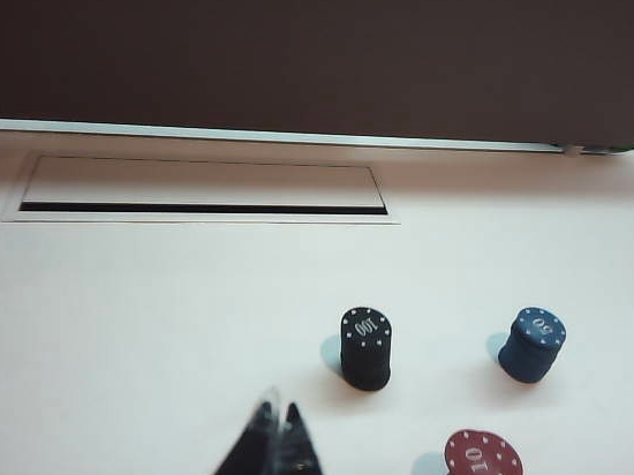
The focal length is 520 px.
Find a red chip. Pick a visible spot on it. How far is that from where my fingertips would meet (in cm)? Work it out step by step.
Where the fingertips would meet: pixel (276, 424), depth ≈ 9.5 cm
Red chip: pixel (482, 458), depth ≈ 32.7 cm
Ahead = object depth − fingertip depth = 32.7 − 9.5 = 23.2 cm
Right of the fingertips ≈ 10.5 cm
Down from the fingertips ≈ 11.3 cm
Straight-line distance = √(ahead² + right² + down²) = √(23.2² + 10.5² + 11.3²) = 27.9 cm
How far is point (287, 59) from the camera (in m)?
0.584
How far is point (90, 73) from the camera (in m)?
0.564
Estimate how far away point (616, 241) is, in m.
0.617
